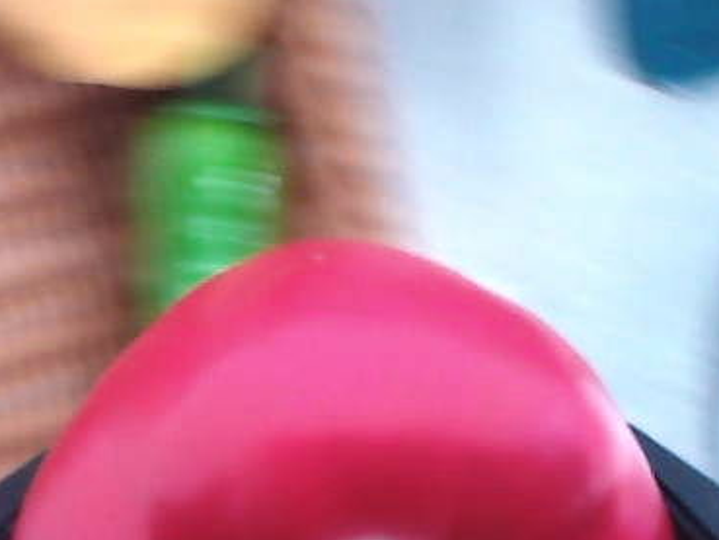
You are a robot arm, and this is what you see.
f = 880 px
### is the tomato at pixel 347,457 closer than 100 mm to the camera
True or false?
True

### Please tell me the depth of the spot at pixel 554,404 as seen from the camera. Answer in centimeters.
8.2 cm from the camera.

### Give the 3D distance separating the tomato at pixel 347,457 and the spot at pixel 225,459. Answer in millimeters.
Around 10 mm, point to point.

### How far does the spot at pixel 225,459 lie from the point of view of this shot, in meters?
Roughly 0.076 m from the viewpoint.

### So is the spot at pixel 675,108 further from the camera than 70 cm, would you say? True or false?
False

